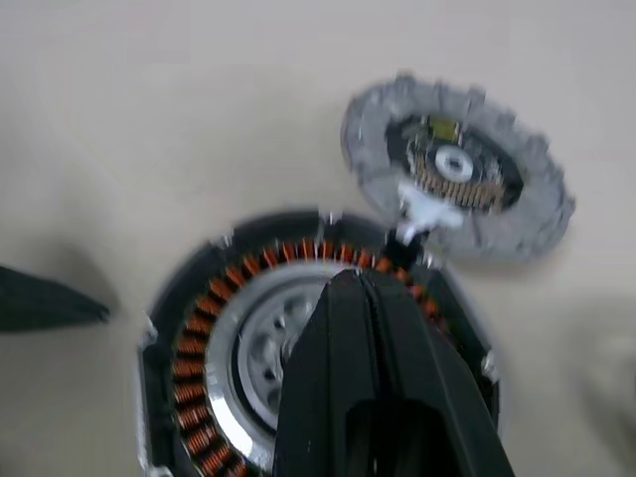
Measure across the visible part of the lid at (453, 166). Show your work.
Actual span ~ 8.9 cm
Edge pixels: (349, 106), (565, 230)
Apparent span = sqrt((565 - 349)**2 + (230 - 106)**2) = 249 px
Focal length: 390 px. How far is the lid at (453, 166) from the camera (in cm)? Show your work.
Distance from the camera = focal length * actual span / apparent span = 390 * 8.9 / 249 = 13.9 cm
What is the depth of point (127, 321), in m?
0.126
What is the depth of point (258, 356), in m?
0.101
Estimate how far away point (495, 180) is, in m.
0.150
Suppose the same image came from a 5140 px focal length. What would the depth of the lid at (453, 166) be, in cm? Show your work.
Distance from the camera = focal length * actual span / apparent span = 5140 * 8.9 / 249 = 183.7 cm
